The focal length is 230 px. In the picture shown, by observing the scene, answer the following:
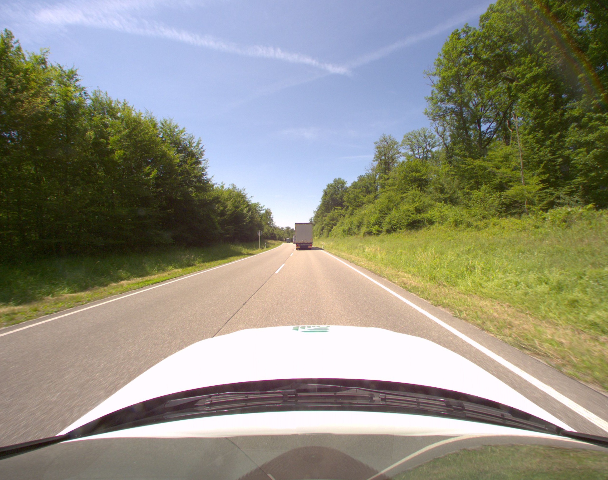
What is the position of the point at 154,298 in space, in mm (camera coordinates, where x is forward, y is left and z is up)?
(6349, 4046, -1558)

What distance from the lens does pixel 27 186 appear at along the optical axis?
35.4 ft

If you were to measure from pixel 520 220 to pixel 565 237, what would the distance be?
3779 millimetres

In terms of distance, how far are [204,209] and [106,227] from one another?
8.37 meters

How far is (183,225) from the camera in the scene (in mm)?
24907

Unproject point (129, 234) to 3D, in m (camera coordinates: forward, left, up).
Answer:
(16.14, 12.04, 0.39)

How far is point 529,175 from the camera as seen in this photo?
50.3 feet

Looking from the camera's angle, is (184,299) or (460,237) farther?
(460,237)

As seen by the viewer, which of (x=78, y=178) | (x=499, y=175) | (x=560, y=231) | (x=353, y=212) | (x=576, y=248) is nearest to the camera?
(x=576, y=248)

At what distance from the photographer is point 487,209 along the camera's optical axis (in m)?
16.4

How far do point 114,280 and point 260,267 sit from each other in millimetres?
6386

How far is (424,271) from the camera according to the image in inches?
378

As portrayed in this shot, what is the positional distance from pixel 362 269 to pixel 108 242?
15.0 metres

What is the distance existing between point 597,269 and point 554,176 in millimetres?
15067

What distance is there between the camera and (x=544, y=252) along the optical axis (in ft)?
25.8

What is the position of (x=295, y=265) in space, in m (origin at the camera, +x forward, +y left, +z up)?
(13.70, 0.50, -1.50)

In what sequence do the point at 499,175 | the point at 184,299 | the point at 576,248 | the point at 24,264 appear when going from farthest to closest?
the point at 499,175 → the point at 24,264 → the point at 576,248 → the point at 184,299

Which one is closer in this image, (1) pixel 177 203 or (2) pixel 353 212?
(1) pixel 177 203

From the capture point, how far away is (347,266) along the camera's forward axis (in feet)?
42.3

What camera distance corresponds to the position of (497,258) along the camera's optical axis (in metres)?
8.63

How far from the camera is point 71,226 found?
13511mm

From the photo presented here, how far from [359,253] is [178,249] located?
1654 cm
